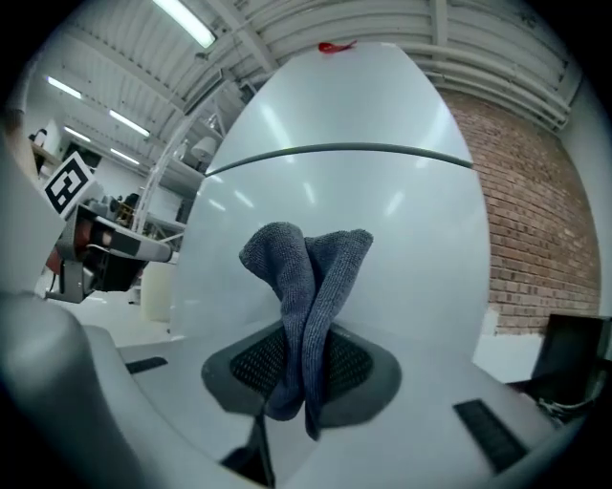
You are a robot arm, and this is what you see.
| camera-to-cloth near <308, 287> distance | 0.086 meters |
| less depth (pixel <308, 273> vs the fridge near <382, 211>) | pixel <308, 273> |
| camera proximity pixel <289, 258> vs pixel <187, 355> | pixel <289, 258> |
